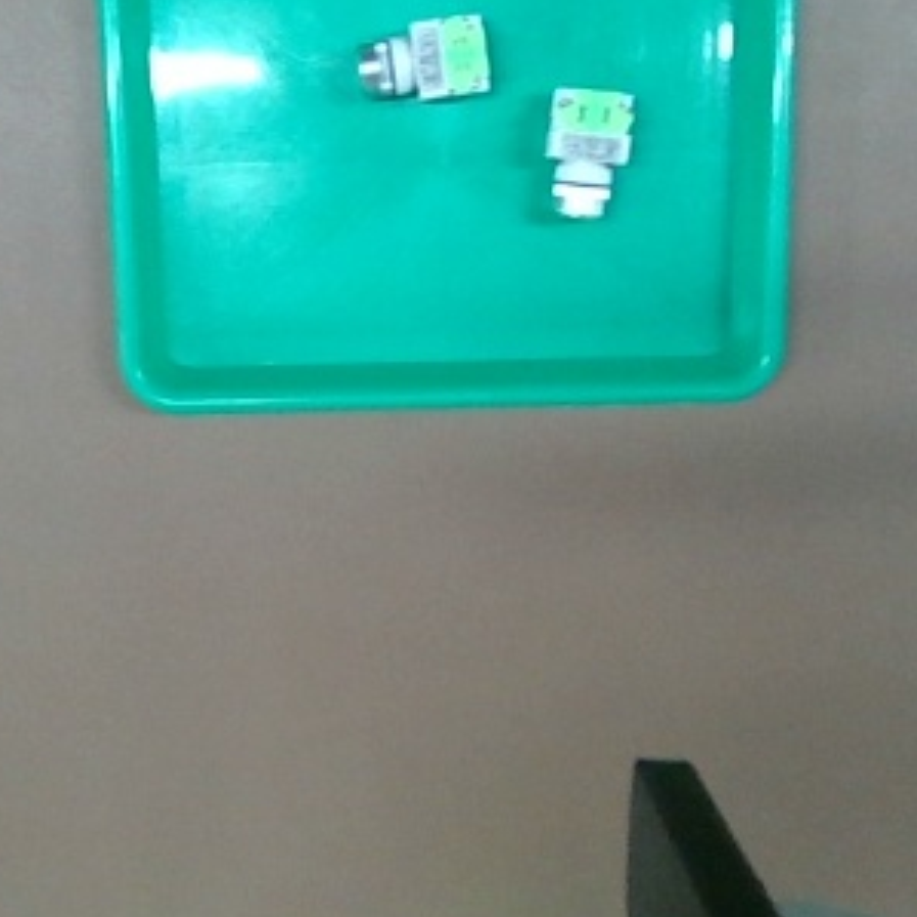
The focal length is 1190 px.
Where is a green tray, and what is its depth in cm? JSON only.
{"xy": [157, 289], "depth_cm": 61.9}
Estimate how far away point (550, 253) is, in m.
0.617
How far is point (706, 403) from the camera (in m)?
0.630
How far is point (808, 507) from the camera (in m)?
0.641
